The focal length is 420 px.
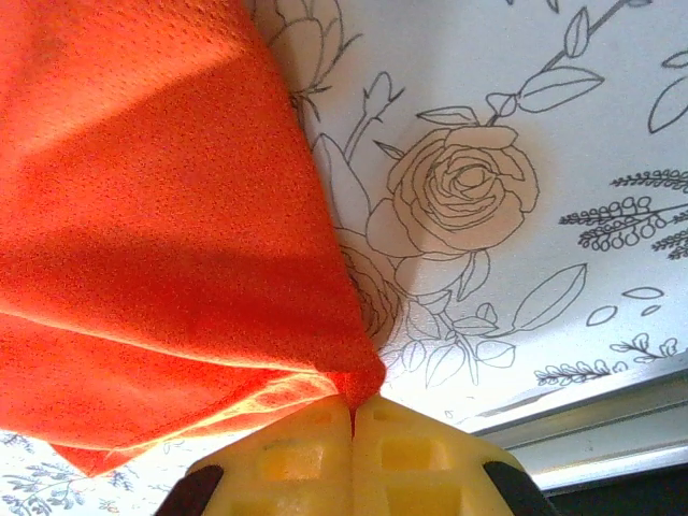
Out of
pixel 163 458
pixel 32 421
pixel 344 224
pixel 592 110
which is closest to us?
pixel 592 110

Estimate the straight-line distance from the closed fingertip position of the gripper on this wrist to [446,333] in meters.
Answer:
0.029

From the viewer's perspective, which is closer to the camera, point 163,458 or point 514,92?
point 514,92

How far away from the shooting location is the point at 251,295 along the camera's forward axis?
0.306 ft

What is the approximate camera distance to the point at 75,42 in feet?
0.236

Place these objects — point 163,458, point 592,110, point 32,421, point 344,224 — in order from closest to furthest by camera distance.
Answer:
point 592,110 < point 344,224 < point 32,421 < point 163,458

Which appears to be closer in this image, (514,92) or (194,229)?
(514,92)

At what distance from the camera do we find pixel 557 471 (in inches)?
4.57

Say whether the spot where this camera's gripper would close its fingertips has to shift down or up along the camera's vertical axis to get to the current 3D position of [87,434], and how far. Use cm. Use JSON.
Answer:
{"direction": "down", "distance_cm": 2.4}

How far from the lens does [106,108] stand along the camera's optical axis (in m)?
0.079

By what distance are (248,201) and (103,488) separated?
0.619ft

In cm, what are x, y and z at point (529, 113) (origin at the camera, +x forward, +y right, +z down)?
(6.8, 3.0, -2.3)

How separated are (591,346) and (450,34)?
0.230 ft

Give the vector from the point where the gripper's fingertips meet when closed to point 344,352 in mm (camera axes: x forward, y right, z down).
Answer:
(0, -2, -15)

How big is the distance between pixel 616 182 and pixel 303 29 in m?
0.058

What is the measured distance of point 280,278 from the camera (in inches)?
3.61

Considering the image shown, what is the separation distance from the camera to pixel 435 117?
0.235 ft

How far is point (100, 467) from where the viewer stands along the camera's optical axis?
154 millimetres

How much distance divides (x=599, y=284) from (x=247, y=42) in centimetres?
7.9

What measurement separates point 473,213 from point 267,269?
4.4 cm

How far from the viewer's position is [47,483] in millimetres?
207

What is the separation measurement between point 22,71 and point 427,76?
73mm

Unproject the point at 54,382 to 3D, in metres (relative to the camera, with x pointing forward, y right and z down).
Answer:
(0.132, -0.093, 0.040)

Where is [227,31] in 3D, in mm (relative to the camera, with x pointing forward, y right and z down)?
(68, -20, -37)

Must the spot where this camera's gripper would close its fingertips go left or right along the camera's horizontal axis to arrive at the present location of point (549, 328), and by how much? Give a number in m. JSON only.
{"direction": "right", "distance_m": 0.043}

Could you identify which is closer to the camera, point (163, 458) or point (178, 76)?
point (178, 76)

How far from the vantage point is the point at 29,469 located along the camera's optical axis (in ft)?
0.666
